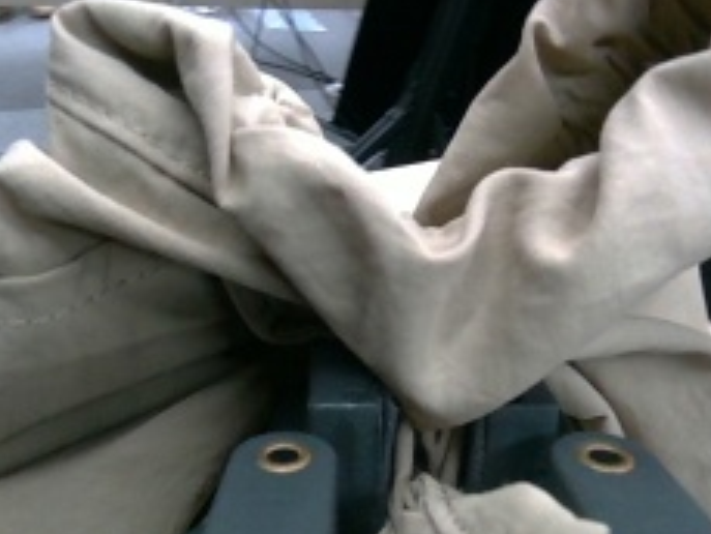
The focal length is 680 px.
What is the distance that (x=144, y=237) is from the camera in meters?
0.091

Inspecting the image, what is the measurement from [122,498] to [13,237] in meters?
0.044

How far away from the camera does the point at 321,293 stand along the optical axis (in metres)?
0.089

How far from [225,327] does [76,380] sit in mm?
24

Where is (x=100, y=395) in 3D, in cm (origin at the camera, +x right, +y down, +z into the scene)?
(-4.1, 2.1, 10.6)

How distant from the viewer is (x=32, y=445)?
104mm

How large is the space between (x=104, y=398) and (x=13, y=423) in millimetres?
13

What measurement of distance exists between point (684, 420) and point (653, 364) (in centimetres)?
1.1

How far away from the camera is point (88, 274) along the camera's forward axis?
94mm

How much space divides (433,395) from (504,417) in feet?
0.033

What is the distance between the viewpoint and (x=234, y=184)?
0.289 feet

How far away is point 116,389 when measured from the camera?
106 millimetres

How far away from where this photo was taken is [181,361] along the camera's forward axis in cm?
10.9

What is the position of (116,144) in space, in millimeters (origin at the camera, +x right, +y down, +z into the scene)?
(-33, -17, 92)

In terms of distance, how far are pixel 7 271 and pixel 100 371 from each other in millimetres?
20

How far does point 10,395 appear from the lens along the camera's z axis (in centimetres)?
9.5

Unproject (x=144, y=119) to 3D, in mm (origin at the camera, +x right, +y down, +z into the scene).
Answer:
(-29, -20, 93)

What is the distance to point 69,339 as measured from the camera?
9.5 cm
